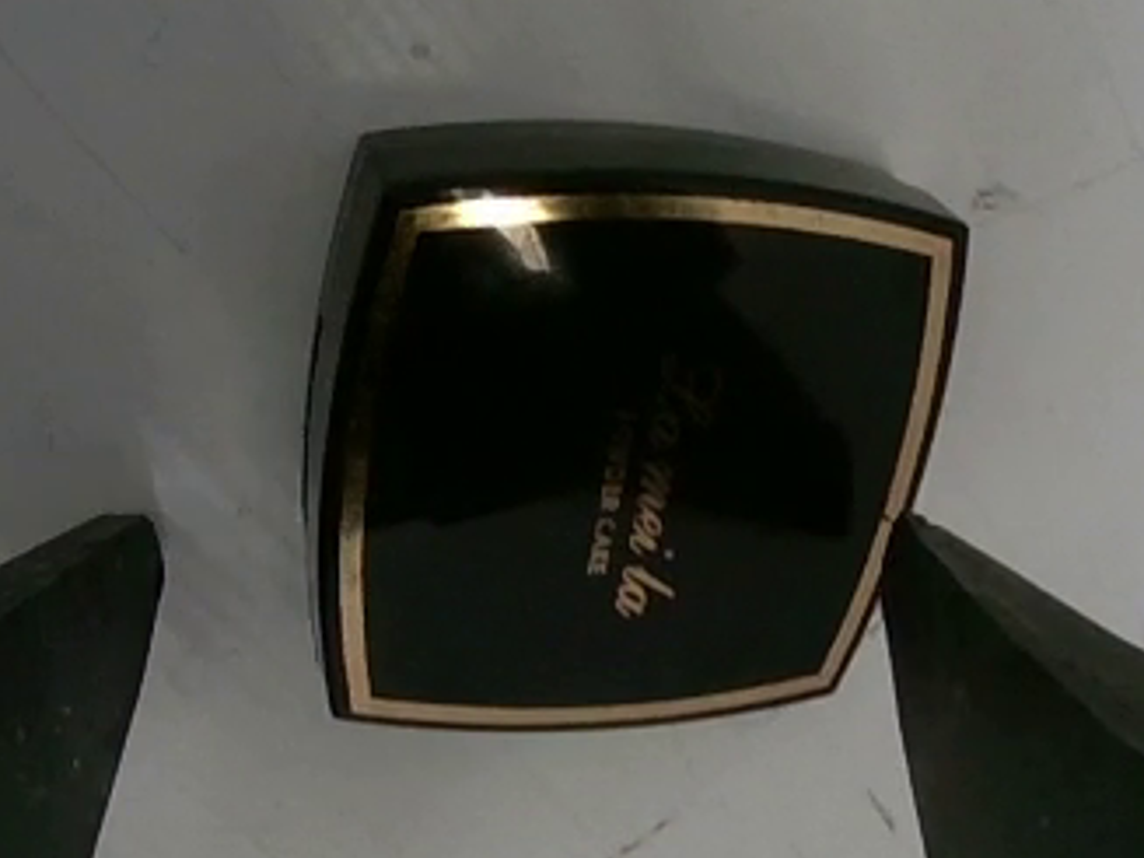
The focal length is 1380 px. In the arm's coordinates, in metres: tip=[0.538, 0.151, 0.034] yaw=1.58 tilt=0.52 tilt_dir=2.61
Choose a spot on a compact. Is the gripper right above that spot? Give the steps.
Compact: at (631, 365)
Going straight down, the gripper lands at: (517, 540)
Error right in the picture ≈ 0.010 m
Error up in the picture ≈ 0.023 m
Picture right, in the arm's axes = (cos(yaw), sin(yaw)) = (cos(1.58), sin(1.58)) = (-0.009, 1.000)
Picture up, in the arm's axes = (-sin(yaw), cos(yaw)) = (-1.000, -0.009)
Move = error right * picture right + error up * picture up = 0.010 * (-0.009, 1.000) + 0.023 * (-1.000, -0.009) = (-0.023, 0.010) m
Goal = tip + move = (0.538, 0.151) + (-0.023, 0.010) = (0.515, 0.161) m
Distance to move = sqrt((-0.023)^2 + 0.010^2) = 0.025 m
Lined up (within 0.02 m)? 0.025 >= 0.02, so no
